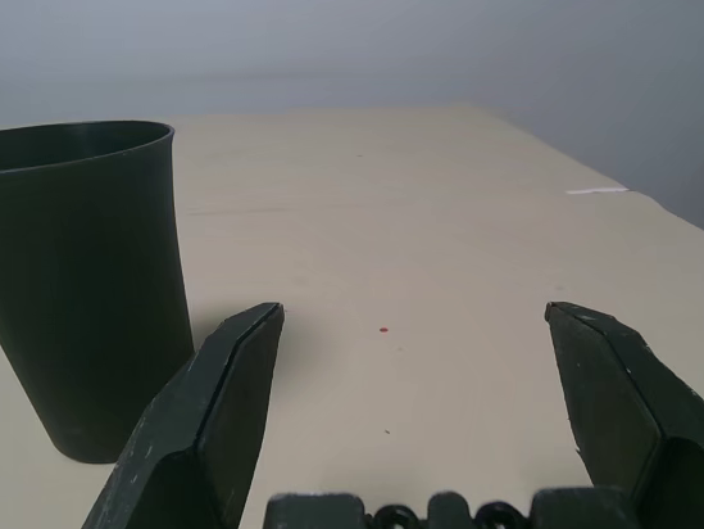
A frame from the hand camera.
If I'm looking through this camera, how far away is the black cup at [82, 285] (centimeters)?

Its depth is about 16.1 centimeters.

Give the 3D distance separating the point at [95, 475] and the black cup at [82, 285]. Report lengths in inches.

Around 3.0 inches, point to point.

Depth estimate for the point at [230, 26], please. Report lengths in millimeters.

928 millimeters from the camera.

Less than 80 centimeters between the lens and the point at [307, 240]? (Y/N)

Y

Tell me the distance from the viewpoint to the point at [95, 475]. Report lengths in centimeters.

That's 18.7 centimeters.

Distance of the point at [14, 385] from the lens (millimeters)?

Roughly 238 millimeters.

